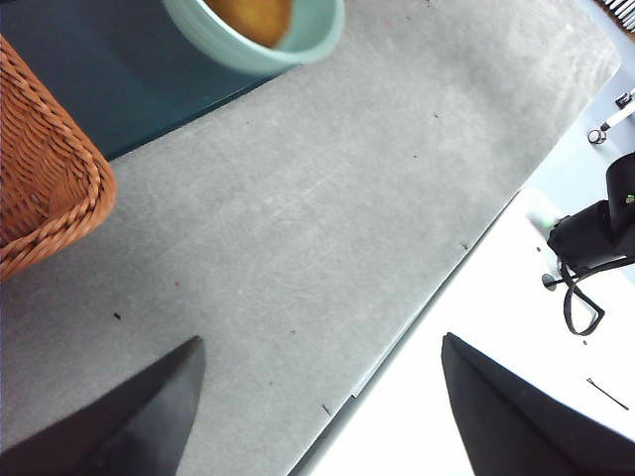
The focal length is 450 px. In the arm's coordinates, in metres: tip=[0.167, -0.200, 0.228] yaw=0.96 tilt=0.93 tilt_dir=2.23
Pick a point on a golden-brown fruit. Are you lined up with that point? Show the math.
Golden-brown fruit: pixel (263, 20)
Where the gripper would land if lowered straight down: (210, 432)
Gap right in the picture: about -0.003 m
Gap up in the picture: about 0.321 m
Picture right, in the arm's axes = (cos(yaw), sin(yaw)) = (cos(0.96), sin(0.96)) = (0.574, 0.819)
Picture up, in the arm's axes = (-sin(yaw), cos(yaw)) = (-0.819, 0.574)
Move = gap right * picture right + gap up * picture up = -0.003 * (0.574, 0.819) + 0.321 * (-0.819, 0.574) = (-0.265, 0.182) m
Target = tip + move = (0.167, -0.200) + (-0.265, 0.182) = (-0.098, -0.018) m
Distance to move = sqrt((-0.265)^2 + 0.182^2) = 0.321 m
Lined up (within 0.02 m)? 0.321 >= 0.02, so no
